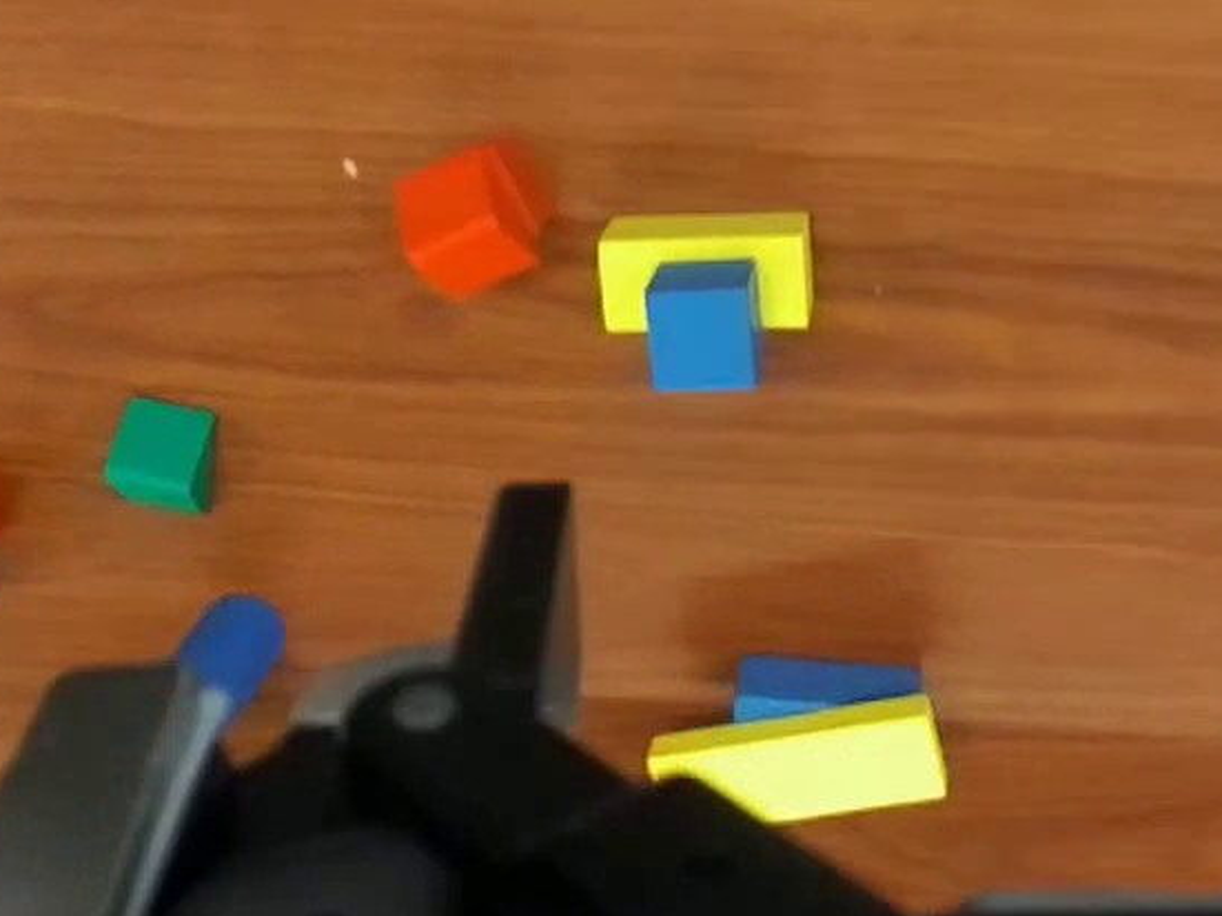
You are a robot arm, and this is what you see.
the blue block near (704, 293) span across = 30 mm
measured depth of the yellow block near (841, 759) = 501 mm
